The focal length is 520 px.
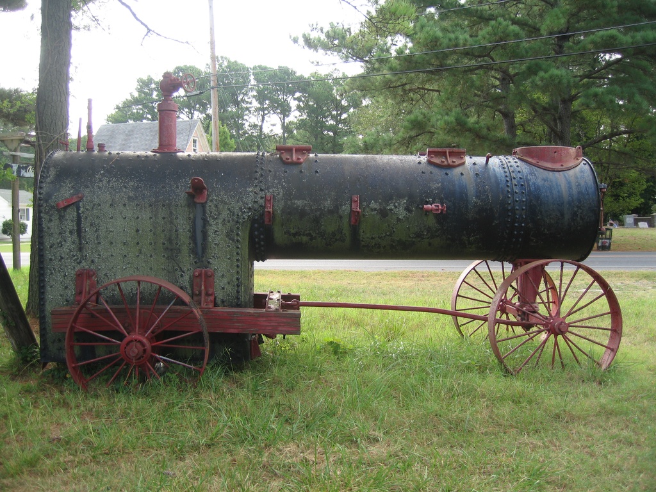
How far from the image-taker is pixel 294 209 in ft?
14.7

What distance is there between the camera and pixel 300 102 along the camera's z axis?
3538 cm

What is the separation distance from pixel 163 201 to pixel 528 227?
3238 millimetres

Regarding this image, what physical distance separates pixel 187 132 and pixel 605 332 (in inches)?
999

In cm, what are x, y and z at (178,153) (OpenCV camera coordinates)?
(-134, -83, 463)

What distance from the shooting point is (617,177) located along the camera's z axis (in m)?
25.0

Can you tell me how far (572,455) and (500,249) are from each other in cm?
200

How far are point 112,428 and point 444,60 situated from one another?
12.2 metres

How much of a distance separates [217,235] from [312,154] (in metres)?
1.14

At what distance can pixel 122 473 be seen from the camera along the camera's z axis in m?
3.05

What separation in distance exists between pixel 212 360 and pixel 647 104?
11.9 metres

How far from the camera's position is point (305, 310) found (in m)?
7.10

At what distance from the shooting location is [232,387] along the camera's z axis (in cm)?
421

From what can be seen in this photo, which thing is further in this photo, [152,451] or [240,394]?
[240,394]

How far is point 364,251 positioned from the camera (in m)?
4.70

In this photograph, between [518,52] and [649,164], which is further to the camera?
[649,164]

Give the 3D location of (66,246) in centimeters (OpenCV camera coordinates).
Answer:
(-220, 1, 436)

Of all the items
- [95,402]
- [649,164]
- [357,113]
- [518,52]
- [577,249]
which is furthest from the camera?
[357,113]

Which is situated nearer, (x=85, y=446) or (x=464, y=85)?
(x=85, y=446)

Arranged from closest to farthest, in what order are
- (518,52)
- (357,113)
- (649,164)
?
(518,52)
(649,164)
(357,113)

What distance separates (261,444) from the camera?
3.38m

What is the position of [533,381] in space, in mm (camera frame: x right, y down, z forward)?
(1779, 1174, 4484)

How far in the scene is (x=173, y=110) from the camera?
4.79m
